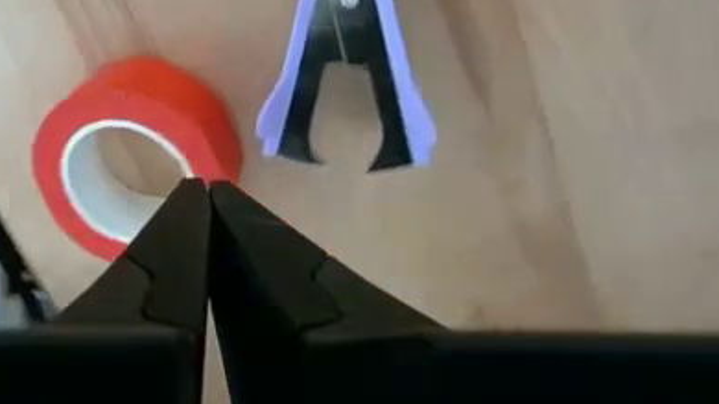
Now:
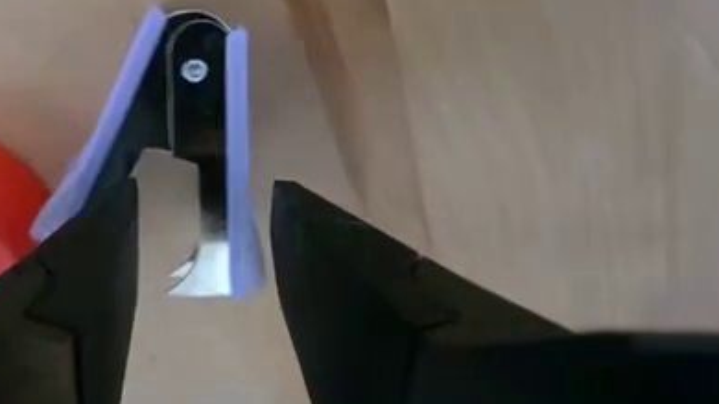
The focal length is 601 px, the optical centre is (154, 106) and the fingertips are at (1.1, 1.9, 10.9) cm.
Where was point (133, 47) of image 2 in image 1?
out of view
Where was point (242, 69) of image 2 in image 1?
out of view
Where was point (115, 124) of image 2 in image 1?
[300, 46]
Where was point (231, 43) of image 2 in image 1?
out of view
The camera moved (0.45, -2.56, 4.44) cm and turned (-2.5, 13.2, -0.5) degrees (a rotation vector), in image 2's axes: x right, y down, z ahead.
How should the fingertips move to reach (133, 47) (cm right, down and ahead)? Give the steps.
Same point in image 1: out of view, so can't triangulate
Depth ≈ 11.4 cm
Right of the camera = (x - centre x) · depth / focal length = (133 - 154) · 11.4 / 601 = -0.4 cm
Down from the camera = (y - centre y) · depth / focal length = (47 - 106) · 11.4 / 601 = -1.1 cm
Offset = (right, down, depth) - fingertips = (-0.4, -1.1, 11.4) - (1.1, 1.9, 10.9) = (-1.5, -3.0, 0.5) cm
Between the fingers? no
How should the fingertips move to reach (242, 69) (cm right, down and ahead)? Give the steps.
Same point in image 1: out of view, so can't triangulate
Depth ≈ 11.0 cm
Right of the camera = (x - centre x) · depth / focal length = (242 - 154) · 11.0 / 601 = 1.6 cm
Down from the camera = (y - centre y) · depth / focal length = (69 - 106) · 11.0 / 601 = -0.7 cm
Offset = (right, down, depth) - fingertips = (1.6, -0.7, 11.0) - (1.1, 1.9, 10.9) = (0.5, -2.6, 0.1) cm
Between the fingers? no
